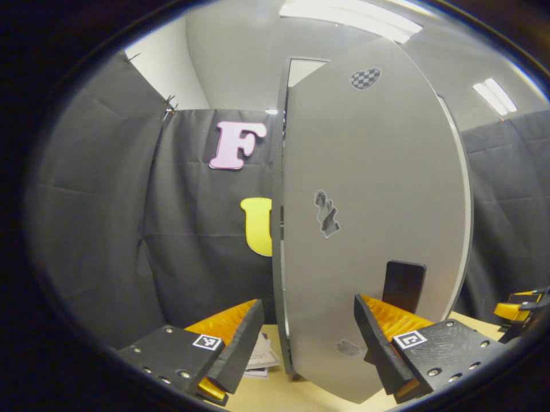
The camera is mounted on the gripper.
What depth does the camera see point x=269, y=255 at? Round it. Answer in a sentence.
Seen from the camera, point x=269, y=255 lies at a depth of 35 inches.
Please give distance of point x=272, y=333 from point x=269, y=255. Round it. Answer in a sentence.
Point x=272, y=333 and point x=269, y=255 sit about 18 inches from each other.
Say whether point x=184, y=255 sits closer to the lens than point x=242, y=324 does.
No
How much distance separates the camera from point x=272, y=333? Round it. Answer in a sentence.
The z-distance from the camera to point x=272, y=333 is 26 inches.
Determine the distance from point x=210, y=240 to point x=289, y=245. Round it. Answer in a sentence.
The straight-line distance between point x=210, y=240 and point x=289, y=245 is 25 inches.
